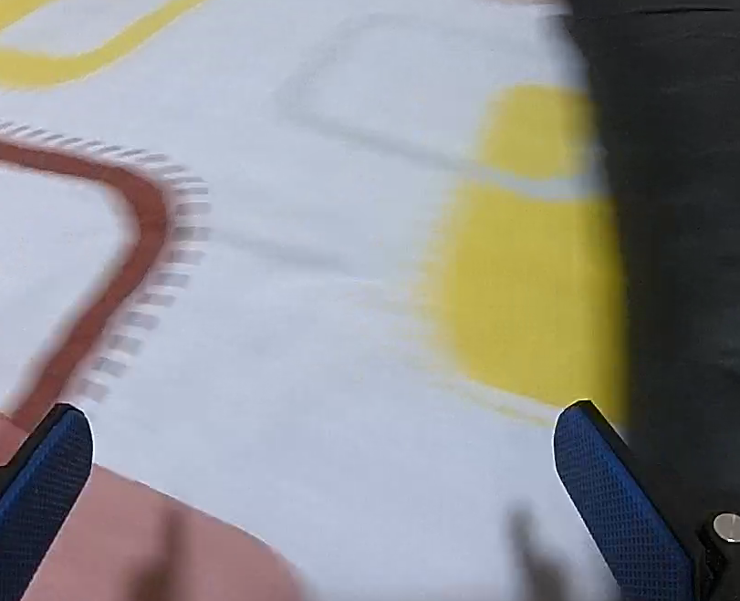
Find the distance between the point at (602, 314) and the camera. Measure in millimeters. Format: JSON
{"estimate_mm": 215}
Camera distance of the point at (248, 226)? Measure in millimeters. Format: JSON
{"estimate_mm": 224}
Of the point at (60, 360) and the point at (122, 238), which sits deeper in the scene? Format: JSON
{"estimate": "point at (122, 238)"}
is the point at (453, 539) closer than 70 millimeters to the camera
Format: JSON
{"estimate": false}
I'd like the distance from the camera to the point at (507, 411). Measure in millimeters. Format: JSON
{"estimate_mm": 189}
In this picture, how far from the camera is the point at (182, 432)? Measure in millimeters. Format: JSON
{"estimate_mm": 172}
